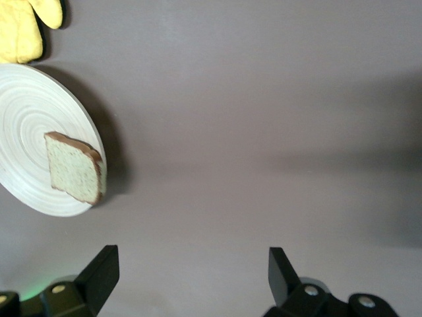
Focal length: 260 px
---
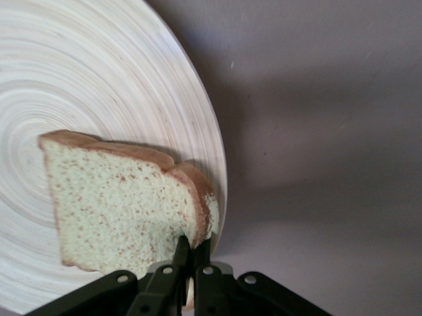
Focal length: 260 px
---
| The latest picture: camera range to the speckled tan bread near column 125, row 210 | 16.7 centimetres |
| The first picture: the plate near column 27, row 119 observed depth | 48.2 centimetres |
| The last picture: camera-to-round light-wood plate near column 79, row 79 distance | 17.5 centimetres |
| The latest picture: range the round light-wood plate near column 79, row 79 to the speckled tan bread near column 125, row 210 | 9.6 centimetres |
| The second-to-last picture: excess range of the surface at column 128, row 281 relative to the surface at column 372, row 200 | 22.2 centimetres |
